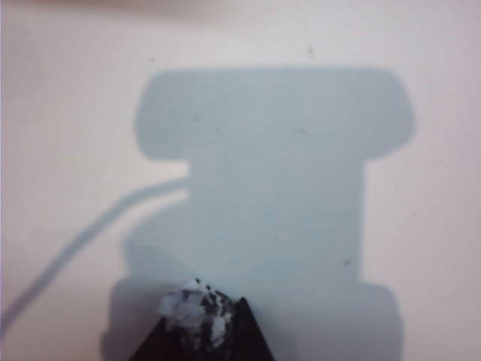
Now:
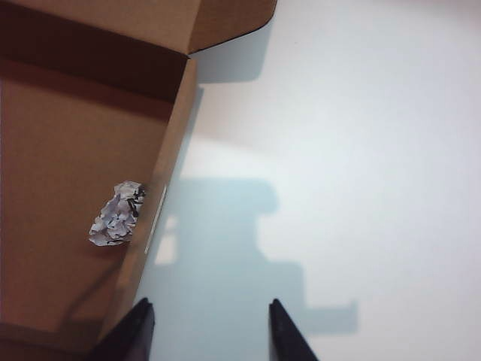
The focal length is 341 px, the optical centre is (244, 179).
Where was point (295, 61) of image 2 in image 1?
out of view
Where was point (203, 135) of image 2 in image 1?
out of view
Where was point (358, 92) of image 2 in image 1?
out of view
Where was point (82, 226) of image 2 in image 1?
out of view
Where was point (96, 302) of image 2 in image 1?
out of view
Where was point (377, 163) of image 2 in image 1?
out of view
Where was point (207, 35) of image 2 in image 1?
out of view
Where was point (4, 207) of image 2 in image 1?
out of view
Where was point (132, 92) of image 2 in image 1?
out of view
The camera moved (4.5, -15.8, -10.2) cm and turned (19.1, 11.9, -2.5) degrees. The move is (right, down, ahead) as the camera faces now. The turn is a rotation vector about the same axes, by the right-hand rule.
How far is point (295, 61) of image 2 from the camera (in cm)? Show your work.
In image 1: out of view, so can't triangulate
Estimated depth ≈ 29.5 cm
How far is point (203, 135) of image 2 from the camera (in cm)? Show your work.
In image 1: out of view, so can't triangulate
Estimated depth ≈ 26.4 cm
